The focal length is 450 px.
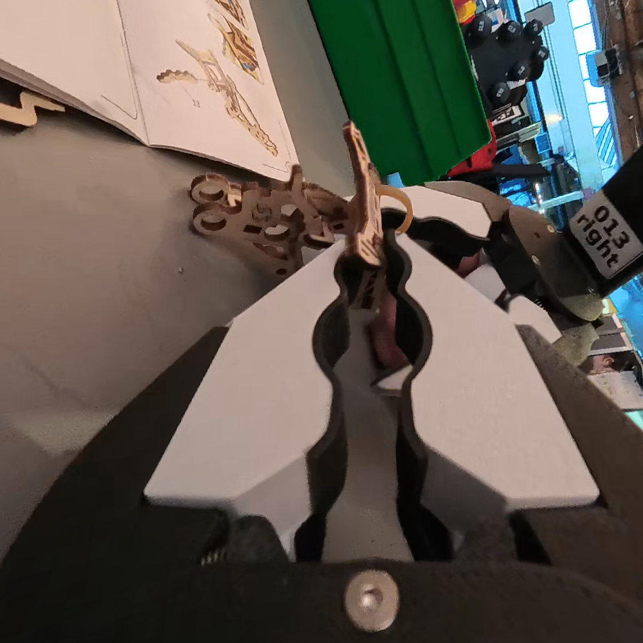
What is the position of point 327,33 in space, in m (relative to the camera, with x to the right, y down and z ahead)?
(0.007, -0.228, 0.340)

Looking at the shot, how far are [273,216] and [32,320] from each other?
0.08 m

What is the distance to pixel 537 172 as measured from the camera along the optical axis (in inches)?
91.96

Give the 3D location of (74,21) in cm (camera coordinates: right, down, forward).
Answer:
(-6.5, -8.2, 12.5)

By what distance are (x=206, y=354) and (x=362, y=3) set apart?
13.37 inches

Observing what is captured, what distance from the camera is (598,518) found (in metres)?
0.06

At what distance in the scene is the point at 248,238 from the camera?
167mm

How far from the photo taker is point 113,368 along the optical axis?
123 millimetres

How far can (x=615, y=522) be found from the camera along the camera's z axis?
58 millimetres

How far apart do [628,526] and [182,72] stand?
184 millimetres

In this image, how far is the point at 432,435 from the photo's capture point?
2.81 inches

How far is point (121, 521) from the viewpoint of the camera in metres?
0.07

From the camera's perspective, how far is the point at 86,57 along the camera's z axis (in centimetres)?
12.7

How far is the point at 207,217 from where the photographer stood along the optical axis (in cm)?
16.3

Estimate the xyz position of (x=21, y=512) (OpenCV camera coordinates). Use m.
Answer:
(-0.057, 0.036, 0.100)
